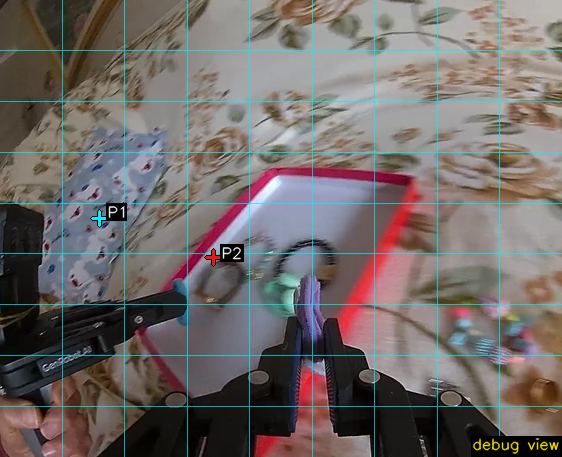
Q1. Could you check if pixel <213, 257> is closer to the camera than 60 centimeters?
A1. Yep.

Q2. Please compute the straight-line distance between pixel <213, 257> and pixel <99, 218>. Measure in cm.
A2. 44.9 centimeters.

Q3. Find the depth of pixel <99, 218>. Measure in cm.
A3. 57.2 centimeters.

